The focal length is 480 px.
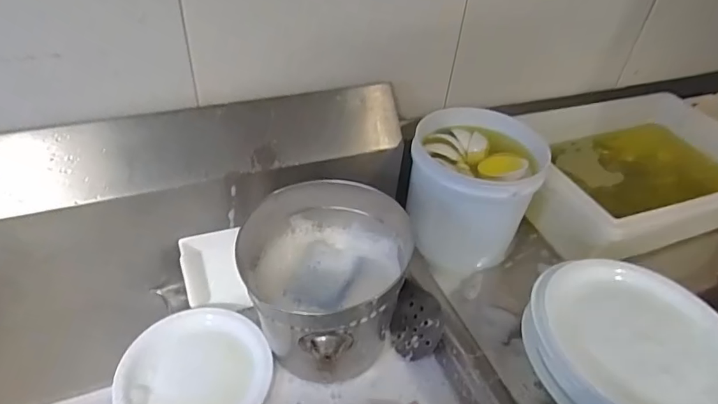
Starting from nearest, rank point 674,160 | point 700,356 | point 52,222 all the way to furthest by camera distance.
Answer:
point 700,356
point 52,222
point 674,160

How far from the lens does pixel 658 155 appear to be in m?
0.892

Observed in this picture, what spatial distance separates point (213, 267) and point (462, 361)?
1.220ft

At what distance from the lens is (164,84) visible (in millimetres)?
610

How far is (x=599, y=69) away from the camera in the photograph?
0.940 metres

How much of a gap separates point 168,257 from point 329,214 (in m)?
0.269

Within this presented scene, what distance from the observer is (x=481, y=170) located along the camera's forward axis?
71.5cm

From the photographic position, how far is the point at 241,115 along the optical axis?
648 mm

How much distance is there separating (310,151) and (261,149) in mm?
68

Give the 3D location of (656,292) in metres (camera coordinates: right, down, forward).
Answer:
(0.375, 0.114, 0.602)

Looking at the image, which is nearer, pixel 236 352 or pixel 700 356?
pixel 700 356

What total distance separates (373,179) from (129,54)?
14.37 inches

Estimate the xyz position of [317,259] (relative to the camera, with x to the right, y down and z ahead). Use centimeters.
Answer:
(-5.4, 7.4, 61.9)

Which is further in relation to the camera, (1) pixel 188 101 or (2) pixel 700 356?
(1) pixel 188 101

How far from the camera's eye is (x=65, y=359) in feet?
2.533

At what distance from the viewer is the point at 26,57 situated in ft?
1.801

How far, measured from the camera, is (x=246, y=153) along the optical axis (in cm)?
64.8

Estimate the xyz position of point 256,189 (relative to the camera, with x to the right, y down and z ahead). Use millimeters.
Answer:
(-142, -17, 664)

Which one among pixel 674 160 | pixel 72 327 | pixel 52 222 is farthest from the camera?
pixel 674 160

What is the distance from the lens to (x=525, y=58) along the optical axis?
0.839m

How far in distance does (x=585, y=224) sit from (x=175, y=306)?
61.0 cm

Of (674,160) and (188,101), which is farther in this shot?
(674,160)

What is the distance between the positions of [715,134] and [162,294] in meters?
0.994
